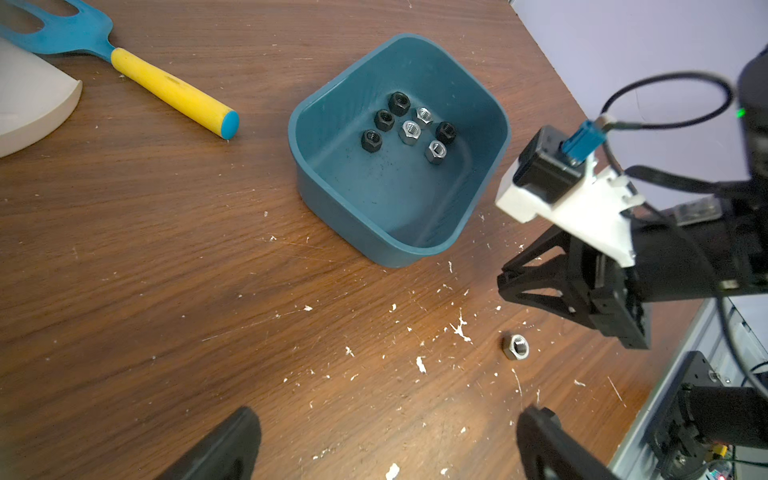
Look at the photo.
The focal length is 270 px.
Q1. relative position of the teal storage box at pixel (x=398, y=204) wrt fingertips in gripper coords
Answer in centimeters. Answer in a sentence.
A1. Using the gripper's own axes, the move from the fingertips to the teal storage box is 1.6cm right, 0.4cm up and 23.3cm forward.

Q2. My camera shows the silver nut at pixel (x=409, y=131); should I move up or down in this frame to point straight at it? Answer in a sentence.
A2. In the wrist camera frame, the gripper points at the silver nut at pixel (x=409, y=131) by going up.

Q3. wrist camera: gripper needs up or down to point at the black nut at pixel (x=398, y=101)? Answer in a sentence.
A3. The gripper, to aim squarely at the black nut at pixel (x=398, y=101), must move in the image up.

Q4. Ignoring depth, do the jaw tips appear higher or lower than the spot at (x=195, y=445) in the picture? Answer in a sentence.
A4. In the picture, the jaw tips appear higher than the spot at (x=195, y=445).

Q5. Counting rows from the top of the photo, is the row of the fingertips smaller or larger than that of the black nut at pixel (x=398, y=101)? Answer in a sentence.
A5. The row number is larger for the fingertips.

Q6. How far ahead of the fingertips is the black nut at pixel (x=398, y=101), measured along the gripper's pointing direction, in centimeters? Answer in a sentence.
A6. Only counting the approach direction, the black nut at pixel (x=398, y=101) is forward of the fingertip plane by 33.5cm.

